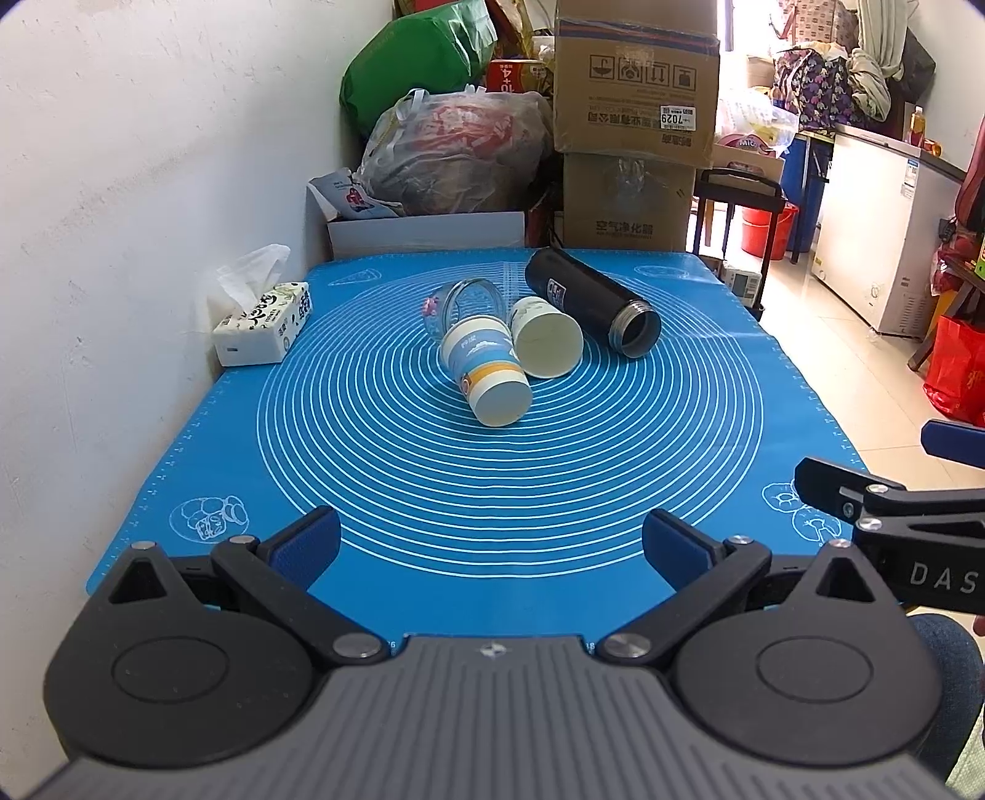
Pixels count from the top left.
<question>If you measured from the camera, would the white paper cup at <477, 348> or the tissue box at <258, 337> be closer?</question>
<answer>The white paper cup</answer>
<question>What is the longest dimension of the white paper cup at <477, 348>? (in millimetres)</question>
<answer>102 millimetres</answer>
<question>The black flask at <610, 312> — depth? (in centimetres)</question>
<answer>45 centimetres</answer>
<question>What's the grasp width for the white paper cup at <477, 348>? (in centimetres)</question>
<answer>6 centimetres</answer>
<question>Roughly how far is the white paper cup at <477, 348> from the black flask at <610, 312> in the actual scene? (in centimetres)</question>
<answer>15 centimetres</answer>
